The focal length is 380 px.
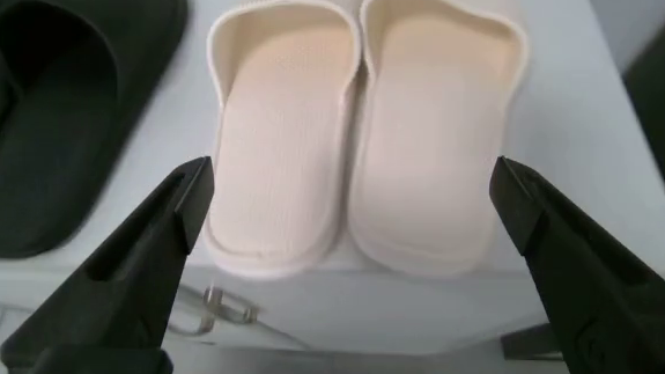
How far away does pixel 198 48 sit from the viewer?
1.051ft

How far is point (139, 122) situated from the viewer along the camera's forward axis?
11.67 inches

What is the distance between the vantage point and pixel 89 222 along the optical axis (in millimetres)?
254

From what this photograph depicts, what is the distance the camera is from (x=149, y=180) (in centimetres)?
26.3

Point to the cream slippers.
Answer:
(359, 131)
